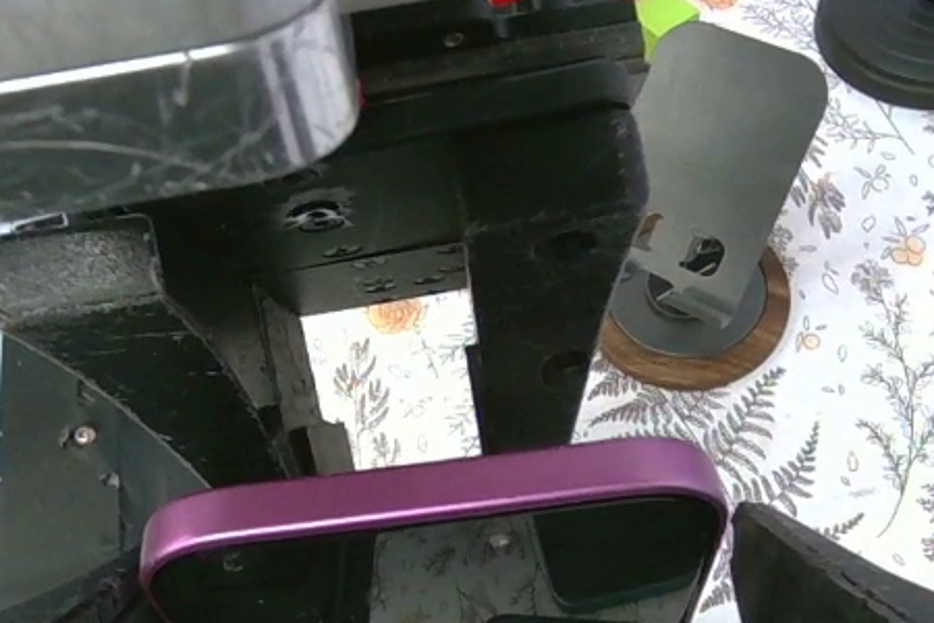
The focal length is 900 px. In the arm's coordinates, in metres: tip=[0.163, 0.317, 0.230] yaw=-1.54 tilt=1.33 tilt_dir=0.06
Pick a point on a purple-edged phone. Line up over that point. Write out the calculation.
Purple-edged phone: at (424, 611)
Where the gripper would land: (485, 525)
Offset right in the picture ≈ -0.005 m
Offset up in the picture ≈ -0.020 m
Picture right, in the arm's axes = (cos(yaw), sin(yaw)) = (cos(-1.54), sin(-1.54)) = (0.031, -1.000)
Picture up, in the arm's axes = (-sin(yaw), cos(yaw)) = (1.000, 0.031)
Move = offset right × picture right + offset up × picture up = -0.005 × (0.031, -1.000) + (-0.020) × (1.000, 0.031) = (-0.020, 0.004) m
Target = tip + move = (0.163, 0.317) + (-0.020, 0.004) = (0.143, 0.321) m
Length of the move = √((-0.020)² + 0.004²) = 0.02040 m
Lined up before the move (within 0.02 m)? 0.02040 ≥ 0.02, so no
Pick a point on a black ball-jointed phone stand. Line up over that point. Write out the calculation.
Black ball-jointed phone stand: at (930, 5)
Where the gripper would land: (485, 525)
Offset right in the picture ≈ 0.199 m
Offset up in the picture ≈ 0.335 m
Picture right, in the arm's axes = (cos(yaw), sin(yaw)) = (cos(-1.54), sin(-1.54)) = (0.031, -1.000)
Picture up, in the arm's axes = (-sin(yaw), cos(yaw)) = (1.000, 0.031)
Move = offset right × picture right + offset up × picture up = 0.199 × (0.031, -1.000) + 0.335 × (1.000, 0.031) = (0.341, -0.189) m
Target = tip + move = (0.163, 0.317) + (0.341, -0.189) = (0.504, 0.128) m
Length of the move = √(0.341² + (-0.189)²) = 0.390 m
Lined up before the move (within 0.02 m)? 0.390 ≥ 0.02, so no
